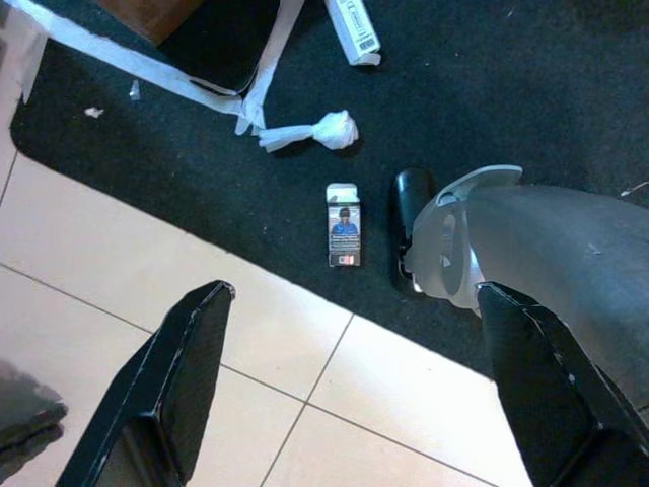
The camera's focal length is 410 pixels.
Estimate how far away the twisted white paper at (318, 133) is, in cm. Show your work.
Actual size ~ 14.0 cm
Edge pixels: (260, 145), (355, 127)
Size in the image = sqrt((355 - 260)**2 + (145 - 127)**2) = 97 px
Depth = focal length * actual size / size in the image = 410 * 14.0 / 97 = 59.2 cm
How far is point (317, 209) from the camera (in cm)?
61.8
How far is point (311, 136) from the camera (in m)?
0.585
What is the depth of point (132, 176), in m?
0.620
